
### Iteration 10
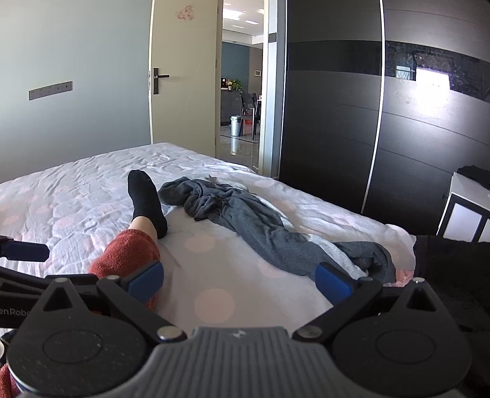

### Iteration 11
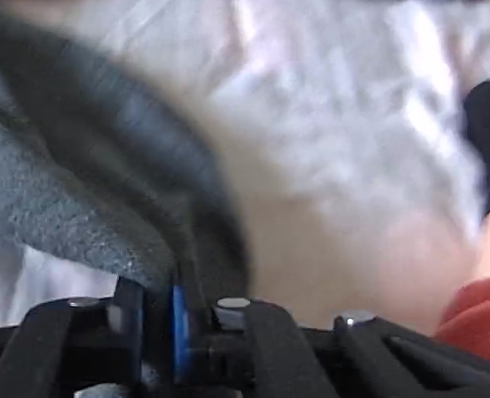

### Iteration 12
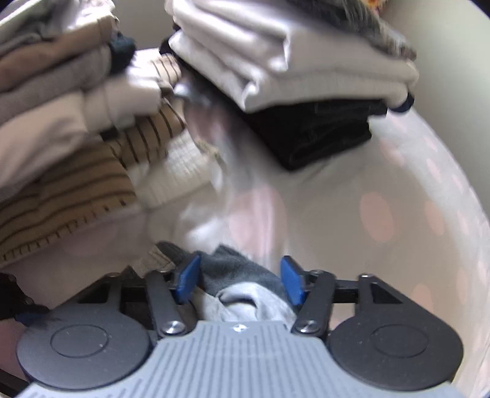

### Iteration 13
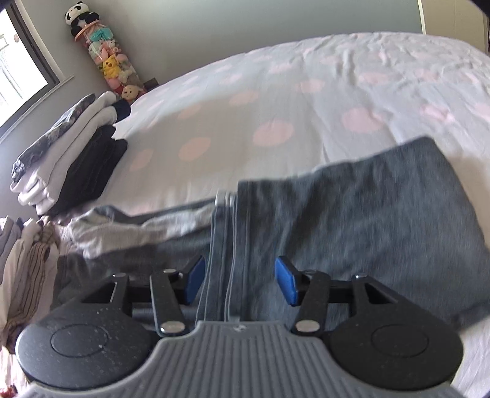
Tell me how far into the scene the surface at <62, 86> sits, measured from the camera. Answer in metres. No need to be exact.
around 1.2 m
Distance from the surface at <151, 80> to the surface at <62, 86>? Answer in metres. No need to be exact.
around 0.8 m
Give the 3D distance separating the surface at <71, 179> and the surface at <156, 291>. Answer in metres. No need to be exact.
around 0.5 m
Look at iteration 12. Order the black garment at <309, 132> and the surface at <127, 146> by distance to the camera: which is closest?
the surface at <127, 146>
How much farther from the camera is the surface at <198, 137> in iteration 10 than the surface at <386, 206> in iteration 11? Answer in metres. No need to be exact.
2.2 m
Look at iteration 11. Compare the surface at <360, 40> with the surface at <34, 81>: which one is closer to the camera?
the surface at <34, 81>
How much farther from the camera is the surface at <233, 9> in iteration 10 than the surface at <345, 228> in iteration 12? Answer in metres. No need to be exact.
3.3 m
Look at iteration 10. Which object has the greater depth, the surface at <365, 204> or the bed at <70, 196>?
the surface at <365, 204>
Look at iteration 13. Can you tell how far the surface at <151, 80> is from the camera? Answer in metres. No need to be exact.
around 1.7 m
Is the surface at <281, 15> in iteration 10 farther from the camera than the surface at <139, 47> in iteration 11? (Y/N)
Y
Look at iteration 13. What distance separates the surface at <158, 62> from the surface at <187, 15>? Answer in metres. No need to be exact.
around 0.5 m
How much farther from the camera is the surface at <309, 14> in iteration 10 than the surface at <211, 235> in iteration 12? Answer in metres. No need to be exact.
1.2 m
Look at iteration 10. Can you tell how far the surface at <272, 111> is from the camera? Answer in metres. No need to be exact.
around 1.9 m
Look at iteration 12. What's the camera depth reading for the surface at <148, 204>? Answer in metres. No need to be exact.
around 0.2 m
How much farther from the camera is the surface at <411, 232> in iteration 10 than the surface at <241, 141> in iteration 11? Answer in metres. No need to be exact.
1.0 m
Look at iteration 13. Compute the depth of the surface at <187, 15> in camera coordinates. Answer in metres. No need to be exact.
around 1.2 m
